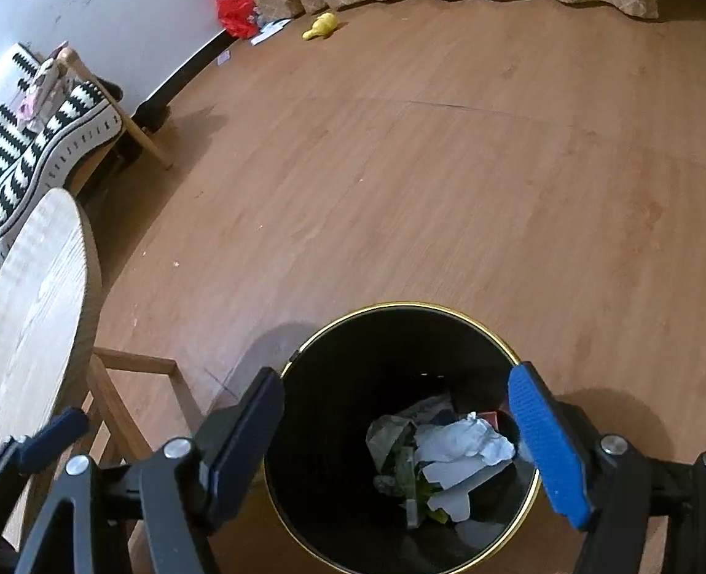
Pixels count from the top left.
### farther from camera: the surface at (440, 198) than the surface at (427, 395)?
yes

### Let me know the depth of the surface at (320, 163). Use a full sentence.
The distance between the lens and the surface at (320, 163) is 88.8 centimeters.

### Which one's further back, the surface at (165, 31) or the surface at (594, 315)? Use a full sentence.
Between the surface at (594, 315) and the surface at (165, 31), the one that lies farther from the camera is the surface at (165, 31).

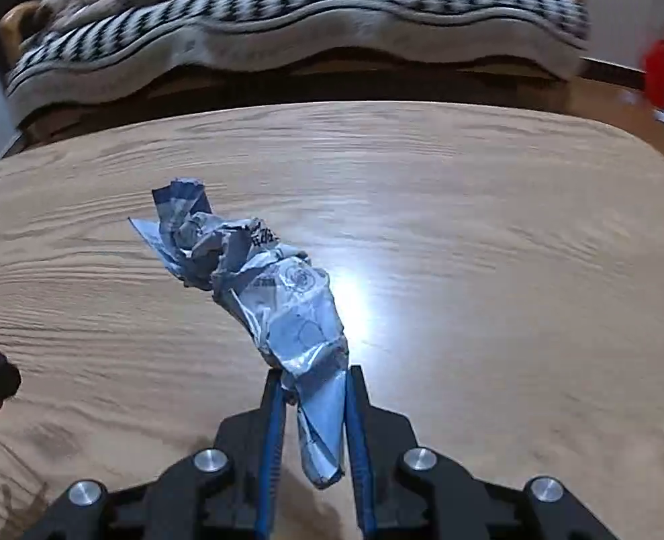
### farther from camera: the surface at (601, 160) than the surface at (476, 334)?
yes

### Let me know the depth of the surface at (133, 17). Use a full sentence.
The distance between the lens and the surface at (133, 17) is 84.5 centimeters.

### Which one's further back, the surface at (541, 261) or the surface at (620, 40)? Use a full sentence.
Between the surface at (620, 40) and the surface at (541, 261), the one that lies farther from the camera is the surface at (620, 40).

